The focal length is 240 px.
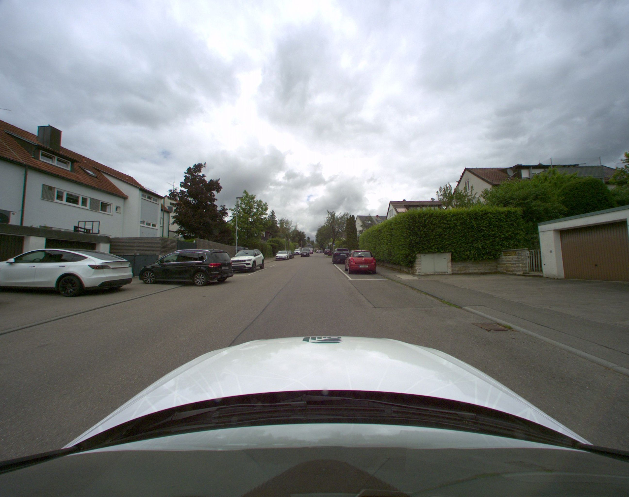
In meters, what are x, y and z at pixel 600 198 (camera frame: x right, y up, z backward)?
(16.82, 2.85, -14.06)

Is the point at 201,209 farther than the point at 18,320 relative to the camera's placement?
Yes

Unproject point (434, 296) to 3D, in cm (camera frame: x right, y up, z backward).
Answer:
(360, -151, -735)

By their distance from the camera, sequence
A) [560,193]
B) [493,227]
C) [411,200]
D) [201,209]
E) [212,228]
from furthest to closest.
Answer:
[411,200], [212,228], [201,209], [560,193], [493,227]

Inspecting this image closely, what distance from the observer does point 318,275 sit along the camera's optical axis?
13.8 meters

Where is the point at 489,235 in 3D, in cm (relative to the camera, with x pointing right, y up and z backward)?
(970, 68, -1341)

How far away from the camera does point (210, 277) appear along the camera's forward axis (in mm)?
10501

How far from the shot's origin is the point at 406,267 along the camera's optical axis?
1466 centimetres

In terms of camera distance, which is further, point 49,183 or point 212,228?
point 212,228

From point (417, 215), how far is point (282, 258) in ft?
79.6

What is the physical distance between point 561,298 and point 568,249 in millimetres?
5476

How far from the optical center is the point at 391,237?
51.5ft

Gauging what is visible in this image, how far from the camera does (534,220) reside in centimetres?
1477

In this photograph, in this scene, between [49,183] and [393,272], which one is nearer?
[393,272]

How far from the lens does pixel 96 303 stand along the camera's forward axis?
24.3 feet

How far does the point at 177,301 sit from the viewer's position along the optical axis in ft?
24.6

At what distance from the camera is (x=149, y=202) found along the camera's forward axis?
2301 cm

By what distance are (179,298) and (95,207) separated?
708 inches

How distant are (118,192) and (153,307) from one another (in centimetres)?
2096

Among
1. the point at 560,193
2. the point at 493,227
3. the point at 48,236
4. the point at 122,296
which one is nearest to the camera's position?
the point at 122,296

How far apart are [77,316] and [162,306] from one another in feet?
6.31

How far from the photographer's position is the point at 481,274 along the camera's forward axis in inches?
518

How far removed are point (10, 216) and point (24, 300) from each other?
938 cm
